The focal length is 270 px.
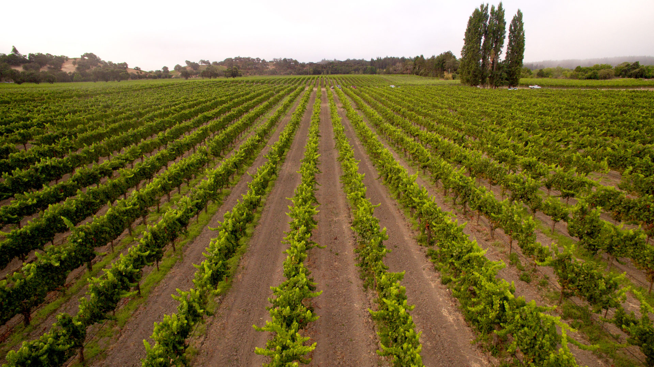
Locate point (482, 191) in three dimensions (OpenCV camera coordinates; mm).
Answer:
(8543, 441, 15102)

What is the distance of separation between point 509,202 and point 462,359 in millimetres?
10903

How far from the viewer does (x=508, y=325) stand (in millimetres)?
7891

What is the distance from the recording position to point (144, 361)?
7.07 meters

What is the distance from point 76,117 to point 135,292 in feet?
124

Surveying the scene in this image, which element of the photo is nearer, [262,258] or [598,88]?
[262,258]

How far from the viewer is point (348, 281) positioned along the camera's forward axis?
12047 mm

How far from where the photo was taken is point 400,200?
682 inches

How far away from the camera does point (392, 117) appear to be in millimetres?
39938

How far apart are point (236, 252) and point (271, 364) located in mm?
7144

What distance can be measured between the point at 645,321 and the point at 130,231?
2058cm

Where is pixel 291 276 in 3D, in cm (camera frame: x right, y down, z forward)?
(-132, 348, 1029)

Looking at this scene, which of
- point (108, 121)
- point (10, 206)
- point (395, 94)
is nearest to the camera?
point (10, 206)

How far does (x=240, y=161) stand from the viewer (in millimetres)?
23188

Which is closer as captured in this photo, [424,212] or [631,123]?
[424,212]

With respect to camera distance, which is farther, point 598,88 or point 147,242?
point 598,88

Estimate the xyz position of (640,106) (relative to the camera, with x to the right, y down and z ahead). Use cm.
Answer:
(4567, -1127, 3991)

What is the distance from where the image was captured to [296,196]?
52.7ft

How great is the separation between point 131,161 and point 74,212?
11.7 meters

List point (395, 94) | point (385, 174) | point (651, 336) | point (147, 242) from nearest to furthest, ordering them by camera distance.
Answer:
point (651, 336) < point (147, 242) < point (385, 174) < point (395, 94)

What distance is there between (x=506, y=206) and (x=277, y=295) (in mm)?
11403

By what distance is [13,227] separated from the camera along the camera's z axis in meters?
15.1

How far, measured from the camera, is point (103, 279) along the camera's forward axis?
10422 mm
